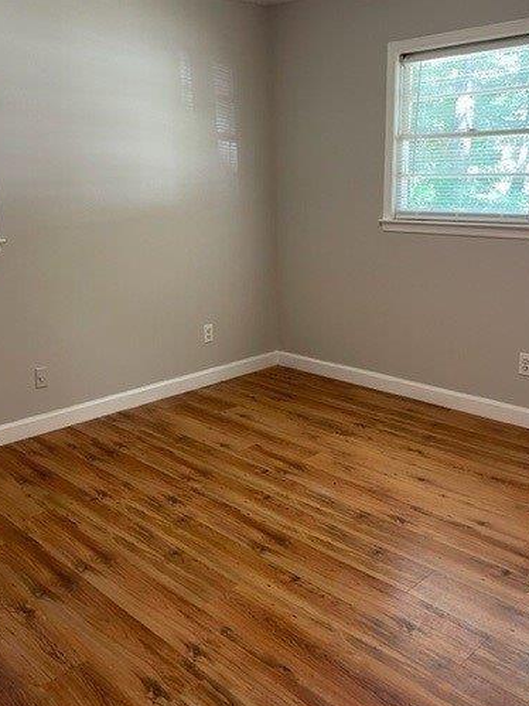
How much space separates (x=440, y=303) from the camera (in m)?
4.02

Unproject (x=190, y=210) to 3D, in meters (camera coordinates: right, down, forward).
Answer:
(-0.50, -0.97, 4.36)

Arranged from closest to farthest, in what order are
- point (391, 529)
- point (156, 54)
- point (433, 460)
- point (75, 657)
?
point (75, 657), point (391, 529), point (433, 460), point (156, 54)

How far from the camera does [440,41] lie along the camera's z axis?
3655 millimetres

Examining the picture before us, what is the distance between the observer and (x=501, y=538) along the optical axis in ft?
8.67

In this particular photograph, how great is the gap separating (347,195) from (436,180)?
677mm

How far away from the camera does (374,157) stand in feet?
13.7

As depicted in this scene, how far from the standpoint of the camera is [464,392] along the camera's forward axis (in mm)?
4026

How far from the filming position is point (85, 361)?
3.99 metres

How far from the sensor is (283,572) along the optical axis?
8.00 ft

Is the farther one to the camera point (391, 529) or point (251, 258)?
point (251, 258)

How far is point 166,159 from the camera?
13.6ft

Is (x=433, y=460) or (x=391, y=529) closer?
(x=391, y=529)

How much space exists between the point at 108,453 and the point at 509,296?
2450 millimetres

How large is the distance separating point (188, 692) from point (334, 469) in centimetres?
160

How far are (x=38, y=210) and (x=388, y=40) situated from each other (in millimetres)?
2324

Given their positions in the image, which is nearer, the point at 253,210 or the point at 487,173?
the point at 487,173

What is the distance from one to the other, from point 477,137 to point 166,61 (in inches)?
77.4

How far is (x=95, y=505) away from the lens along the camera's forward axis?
298cm

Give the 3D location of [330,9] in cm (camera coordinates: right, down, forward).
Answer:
(43, -224, 419)

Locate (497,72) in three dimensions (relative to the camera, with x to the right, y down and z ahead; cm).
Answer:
(128, -154, 352)

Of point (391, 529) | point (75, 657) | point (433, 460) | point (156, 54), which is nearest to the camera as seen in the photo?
point (75, 657)

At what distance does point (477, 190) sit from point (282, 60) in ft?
5.90
